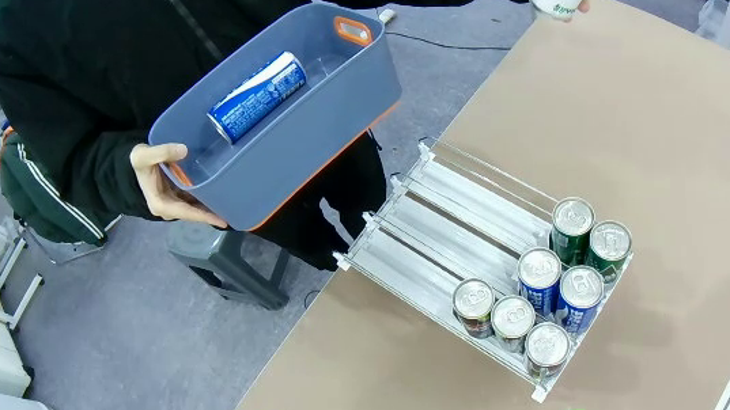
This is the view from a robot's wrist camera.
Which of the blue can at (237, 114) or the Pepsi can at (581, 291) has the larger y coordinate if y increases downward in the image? The Pepsi can
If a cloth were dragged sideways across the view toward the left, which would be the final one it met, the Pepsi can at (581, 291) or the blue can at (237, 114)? The blue can
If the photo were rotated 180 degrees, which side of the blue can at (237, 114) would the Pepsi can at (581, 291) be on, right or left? Left
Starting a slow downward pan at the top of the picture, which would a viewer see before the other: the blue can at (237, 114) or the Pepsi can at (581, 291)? The blue can
